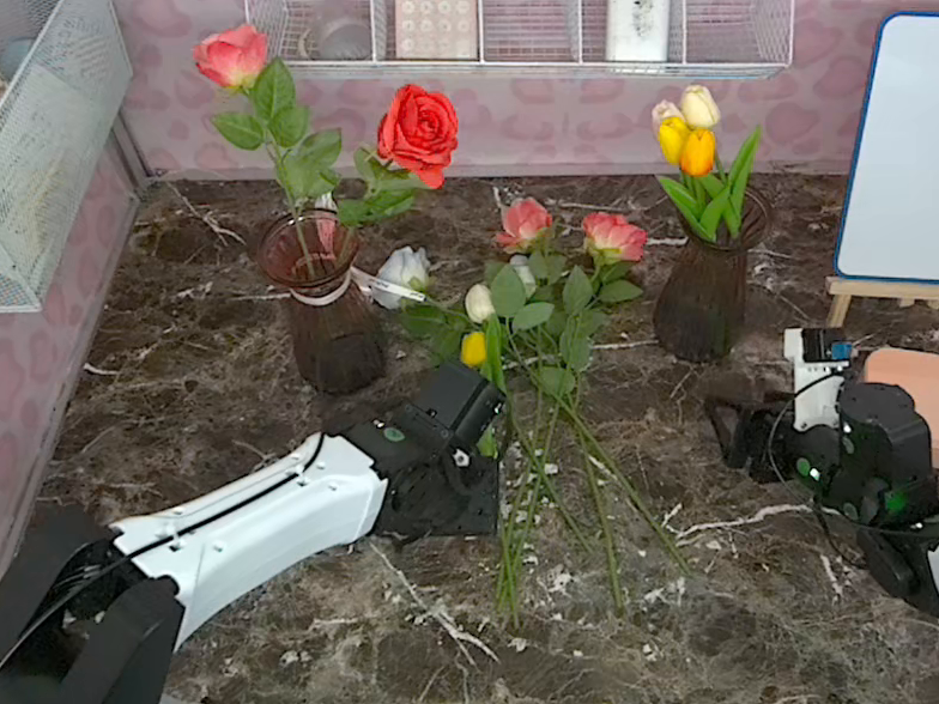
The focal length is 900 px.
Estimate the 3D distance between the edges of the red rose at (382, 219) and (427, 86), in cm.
15.9
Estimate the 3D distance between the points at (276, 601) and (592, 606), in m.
0.307
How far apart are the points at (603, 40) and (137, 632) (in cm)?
71.6
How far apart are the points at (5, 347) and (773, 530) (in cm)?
84.4
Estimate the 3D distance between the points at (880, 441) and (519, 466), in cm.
39.5
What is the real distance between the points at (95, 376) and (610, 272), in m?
0.614
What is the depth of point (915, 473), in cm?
69.2
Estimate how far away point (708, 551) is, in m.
0.897
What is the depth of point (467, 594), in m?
0.873
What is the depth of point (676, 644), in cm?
83.9
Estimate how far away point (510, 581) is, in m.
0.874
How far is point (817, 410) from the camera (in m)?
0.805
